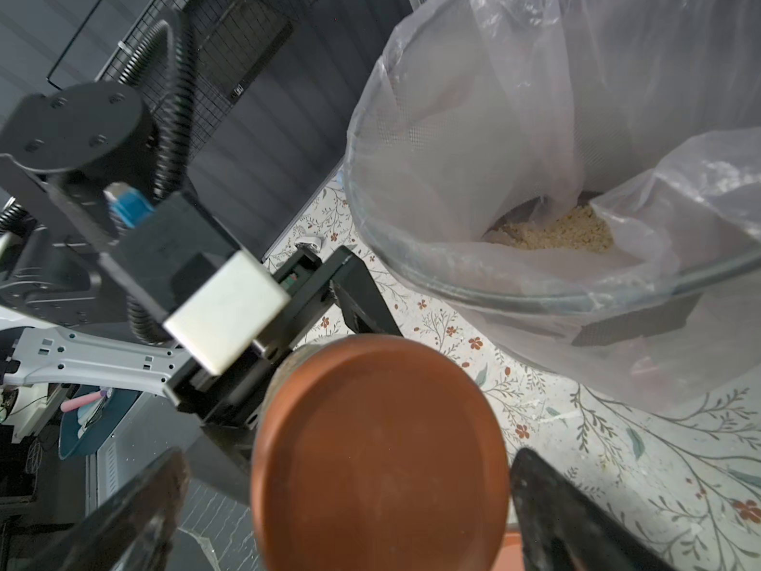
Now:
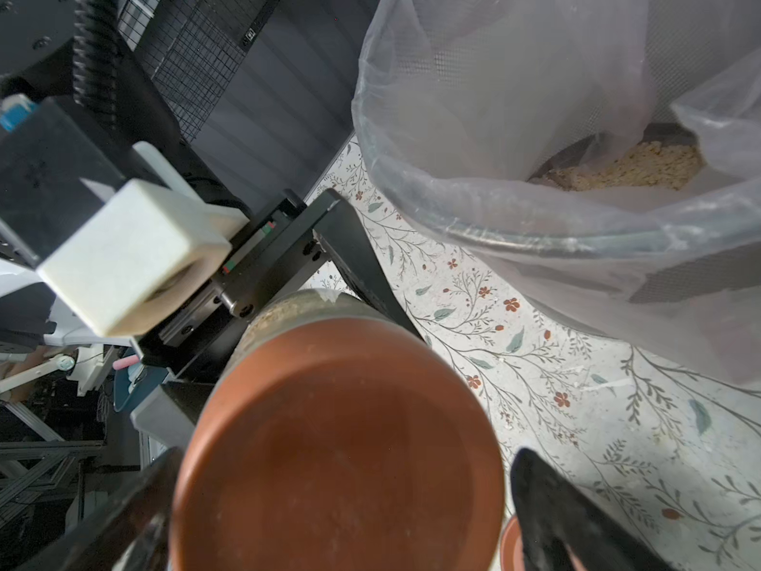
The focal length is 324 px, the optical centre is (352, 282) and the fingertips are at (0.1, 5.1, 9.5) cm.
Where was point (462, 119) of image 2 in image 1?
[433, 185]
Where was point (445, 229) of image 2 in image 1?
[426, 284]
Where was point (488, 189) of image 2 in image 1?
[460, 254]
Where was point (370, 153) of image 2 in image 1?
[359, 214]
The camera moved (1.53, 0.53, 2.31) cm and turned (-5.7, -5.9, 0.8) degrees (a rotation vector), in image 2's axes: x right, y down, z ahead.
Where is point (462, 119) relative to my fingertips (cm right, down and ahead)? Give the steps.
Same point in image 1: (433, 185)
Lens distortion: small, but non-square pixels can throw off triangulation
Estimated depth ≈ 26.9 cm
Right of the camera ≈ 9.2 cm
Down from the camera ≈ -12.6 cm
Offset = (right, down, depth) - fingertips = (9.2, -12.6, 26.9) - (0.1, 5.1, 9.5) = (9.1, -17.7, 17.4) cm
Between the fingers? no
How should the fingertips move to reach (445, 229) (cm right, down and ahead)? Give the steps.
Same point in image 1: (426, 284)
Lens distortion: small, but non-square pixels can throw off triangulation
Estimated depth ≈ 14.1 cm
Right of the camera = (x - centre x) * depth / focal length = (445 - 352) * 14.1 / 324 = 4.0 cm
Down from the camera = (y - centre y) * depth / focal length = (229 - 282) * 14.1 / 324 = -2.3 cm
Offset = (right, down, depth) - fingertips = (4.0, -2.3, 14.1) - (0.1, 5.1, 9.5) = (3.9, -7.4, 4.6) cm
Between the fingers? no
